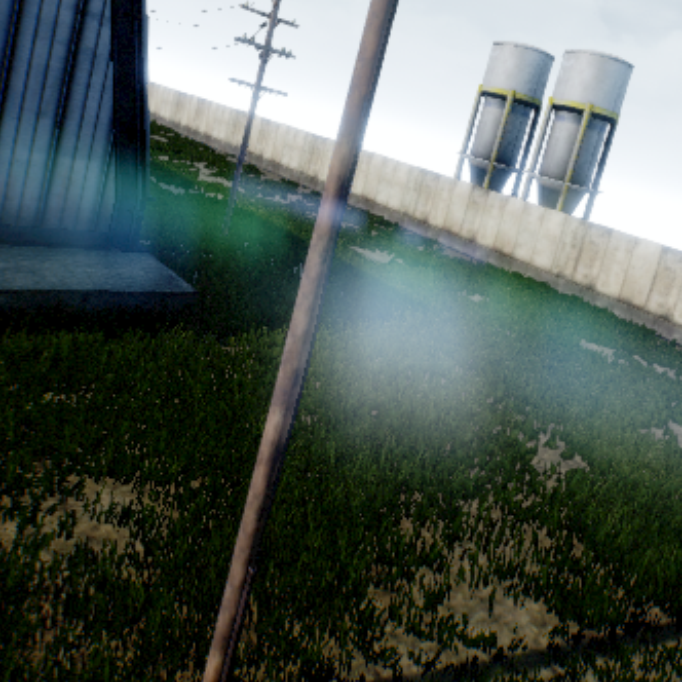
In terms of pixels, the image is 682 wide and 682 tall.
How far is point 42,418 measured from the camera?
10782 millimetres

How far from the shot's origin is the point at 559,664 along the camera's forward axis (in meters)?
8.52

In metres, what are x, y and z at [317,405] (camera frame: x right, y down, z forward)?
(-0.38, 1.10, 13.07)

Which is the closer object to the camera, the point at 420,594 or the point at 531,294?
the point at 420,594

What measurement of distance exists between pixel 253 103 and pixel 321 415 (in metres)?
14.0

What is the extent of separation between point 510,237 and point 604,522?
22640 mm

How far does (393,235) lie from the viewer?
33.1 metres

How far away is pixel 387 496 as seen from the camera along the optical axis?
10.9m

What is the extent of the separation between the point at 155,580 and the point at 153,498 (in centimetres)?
180

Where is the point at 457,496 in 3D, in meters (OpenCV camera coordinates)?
(1.89, 2.33, 10.88)

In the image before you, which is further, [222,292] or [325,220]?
[222,292]

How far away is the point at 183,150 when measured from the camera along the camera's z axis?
4605cm

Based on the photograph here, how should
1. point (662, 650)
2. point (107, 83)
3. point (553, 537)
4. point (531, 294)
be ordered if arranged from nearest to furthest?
point (662, 650), point (553, 537), point (107, 83), point (531, 294)

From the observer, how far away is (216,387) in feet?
42.9

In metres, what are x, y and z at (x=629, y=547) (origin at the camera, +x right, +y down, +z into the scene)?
(4.55, 3.12, 10.61)

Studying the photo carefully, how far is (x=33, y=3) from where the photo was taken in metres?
14.6

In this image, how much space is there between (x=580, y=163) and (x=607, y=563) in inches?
1221

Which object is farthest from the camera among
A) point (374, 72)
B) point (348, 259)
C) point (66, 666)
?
point (348, 259)

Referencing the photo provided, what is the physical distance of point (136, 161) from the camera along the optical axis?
57.4 ft

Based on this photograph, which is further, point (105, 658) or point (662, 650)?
point (662, 650)

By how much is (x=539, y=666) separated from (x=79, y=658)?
4.84 meters

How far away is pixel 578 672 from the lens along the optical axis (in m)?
8.29

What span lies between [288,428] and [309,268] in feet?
4.65
